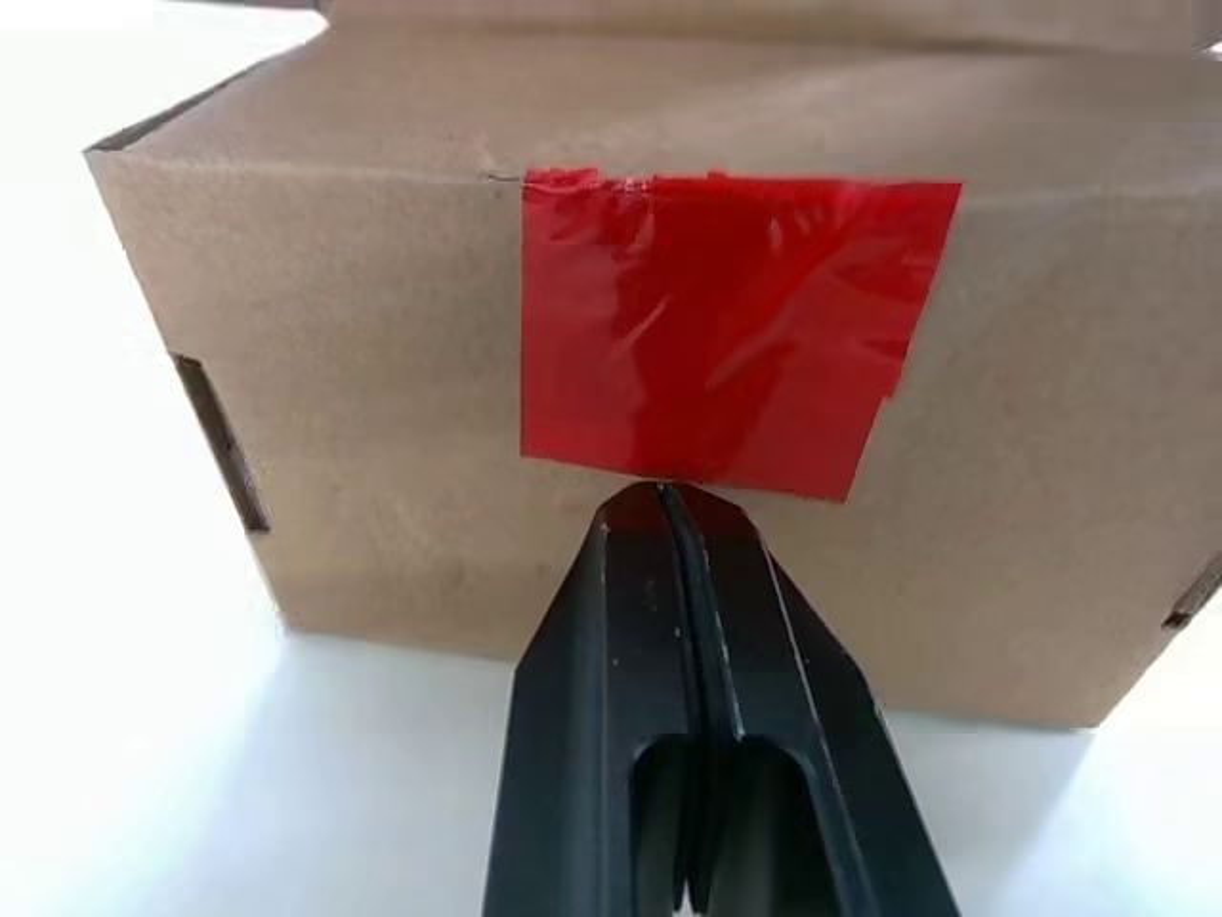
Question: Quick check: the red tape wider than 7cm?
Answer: No.

